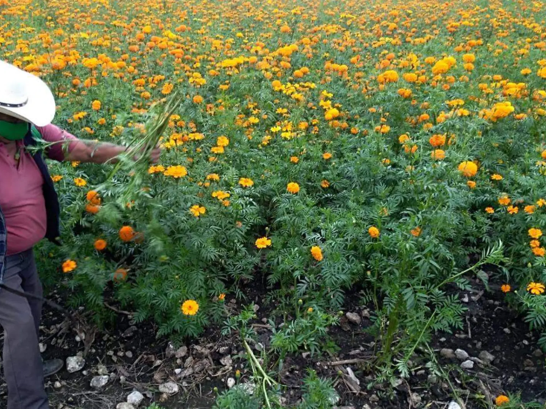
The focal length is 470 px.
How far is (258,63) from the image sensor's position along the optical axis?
5.52m

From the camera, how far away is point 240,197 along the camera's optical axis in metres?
3.47

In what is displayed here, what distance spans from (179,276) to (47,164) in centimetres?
133

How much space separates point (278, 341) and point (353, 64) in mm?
4493

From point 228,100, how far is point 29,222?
2.66 m

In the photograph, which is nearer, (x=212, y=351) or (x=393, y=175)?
(x=212, y=351)

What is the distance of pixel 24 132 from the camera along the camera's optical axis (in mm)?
2342

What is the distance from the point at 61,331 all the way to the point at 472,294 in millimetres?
2995

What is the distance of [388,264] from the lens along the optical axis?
307cm

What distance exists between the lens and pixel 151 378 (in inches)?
117

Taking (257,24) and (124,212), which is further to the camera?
(257,24)

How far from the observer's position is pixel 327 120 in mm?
4855

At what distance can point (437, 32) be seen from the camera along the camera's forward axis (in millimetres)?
7244

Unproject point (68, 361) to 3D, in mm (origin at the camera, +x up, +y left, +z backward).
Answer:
(-1019, 1323, -3044)

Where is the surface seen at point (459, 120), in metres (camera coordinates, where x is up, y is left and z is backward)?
(0.68, -1.51, -3.87)

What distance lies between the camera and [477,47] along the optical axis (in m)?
6.92

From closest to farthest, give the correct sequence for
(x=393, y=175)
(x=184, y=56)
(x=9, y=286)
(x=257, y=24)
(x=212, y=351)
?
1. (x=9, y=286)
2. (x=212, y=351)
3. (x=393, y=175)
4. (x=184, y=56)
5. (x=257, y=24)

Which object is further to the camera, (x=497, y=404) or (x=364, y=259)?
(x=364, y=259)

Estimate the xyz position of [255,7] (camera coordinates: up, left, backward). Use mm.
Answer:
(4077, 362, -9768)

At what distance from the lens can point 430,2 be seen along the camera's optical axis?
34.0 feet

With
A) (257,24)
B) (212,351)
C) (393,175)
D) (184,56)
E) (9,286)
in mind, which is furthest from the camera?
(257,24)

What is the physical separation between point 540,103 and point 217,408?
4.47 m

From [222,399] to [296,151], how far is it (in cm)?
227
